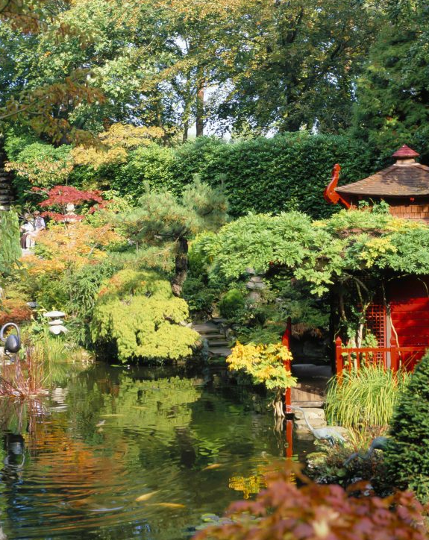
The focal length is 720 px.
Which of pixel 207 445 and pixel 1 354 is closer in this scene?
pixel 207 445

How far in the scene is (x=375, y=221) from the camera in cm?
1007

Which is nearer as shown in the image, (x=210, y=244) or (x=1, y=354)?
(x=210, y=244)

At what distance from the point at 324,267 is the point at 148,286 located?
6578 mm

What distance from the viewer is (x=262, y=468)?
820 cm

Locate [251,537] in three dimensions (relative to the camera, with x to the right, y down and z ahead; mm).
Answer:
(131, 941, 2518)

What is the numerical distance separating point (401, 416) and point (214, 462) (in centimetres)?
316

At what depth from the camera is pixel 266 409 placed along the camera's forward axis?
38.4 feet

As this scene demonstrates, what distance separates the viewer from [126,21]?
957 inches

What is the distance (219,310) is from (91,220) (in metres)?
5.47

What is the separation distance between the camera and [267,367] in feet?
33.1

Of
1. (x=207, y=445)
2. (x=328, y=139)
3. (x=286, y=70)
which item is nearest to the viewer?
(x=207, y=445)

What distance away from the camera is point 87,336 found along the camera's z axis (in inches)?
661

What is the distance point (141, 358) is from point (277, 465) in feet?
43.3

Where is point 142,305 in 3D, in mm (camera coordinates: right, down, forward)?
(-1530, 752, 15334)

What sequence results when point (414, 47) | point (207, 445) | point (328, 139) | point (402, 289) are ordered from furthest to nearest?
1. point (328, 139)
2. point (414, 47)
3. point (402, 289)
4. point (207, 445)

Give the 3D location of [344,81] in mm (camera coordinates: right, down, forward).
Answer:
(4325, -6267, 24282)

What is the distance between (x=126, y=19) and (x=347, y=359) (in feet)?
57.9

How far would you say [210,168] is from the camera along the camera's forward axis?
2139 centimetres

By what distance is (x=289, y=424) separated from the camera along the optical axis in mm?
10172

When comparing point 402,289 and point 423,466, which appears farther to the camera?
point 402,289

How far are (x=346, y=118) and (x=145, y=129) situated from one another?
6.62 meters

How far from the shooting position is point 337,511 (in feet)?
8.47
